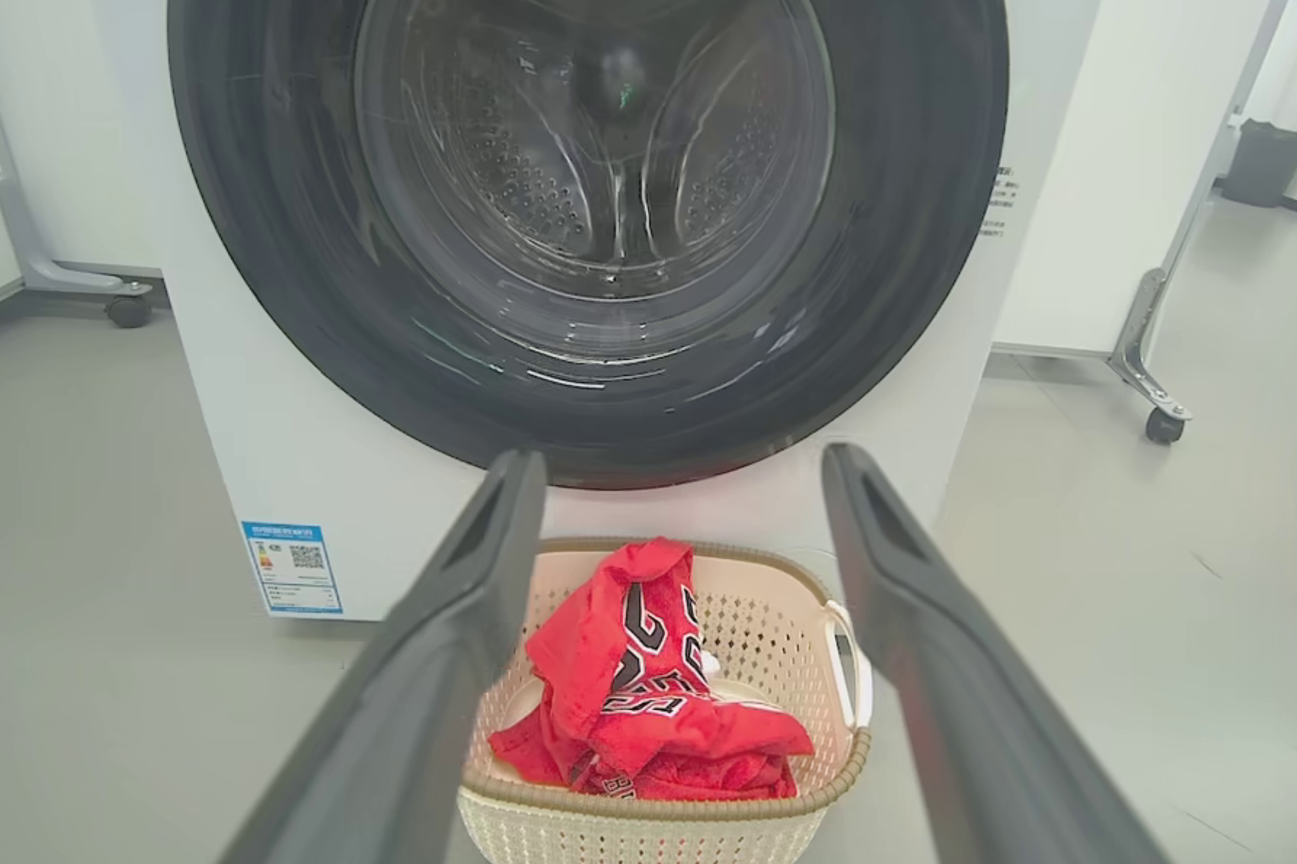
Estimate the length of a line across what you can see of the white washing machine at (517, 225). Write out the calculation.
Actual size ~ 54.7 cm
Edges: (153, 225), (1023, 225)
Size in the image = 1023 - 153 = 870 px
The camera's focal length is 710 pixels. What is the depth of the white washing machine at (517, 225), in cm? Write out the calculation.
Distance = focal length * actual size / size in the image = 710 * 54.7 / 870 = 44.6 cm
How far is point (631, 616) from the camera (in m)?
0.501
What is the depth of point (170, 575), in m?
0.638
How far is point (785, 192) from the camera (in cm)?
46.2
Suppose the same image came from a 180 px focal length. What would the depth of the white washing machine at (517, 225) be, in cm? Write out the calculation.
Distance = focal length * actual size / size in the image = 180 * 54.7 / 870 = 11.3 cm
